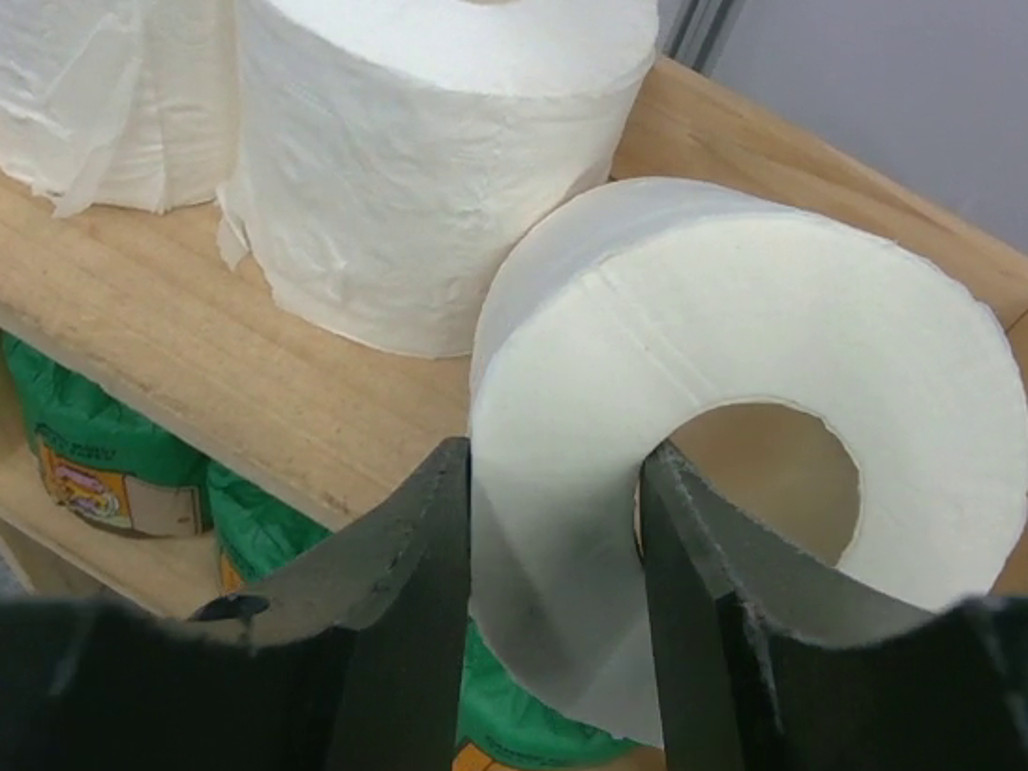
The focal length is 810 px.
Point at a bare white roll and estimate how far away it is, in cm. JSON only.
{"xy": [451, 23], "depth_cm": 19.3}
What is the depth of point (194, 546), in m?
0.411
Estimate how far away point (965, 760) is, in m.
0.037
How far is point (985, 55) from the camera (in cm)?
39.3
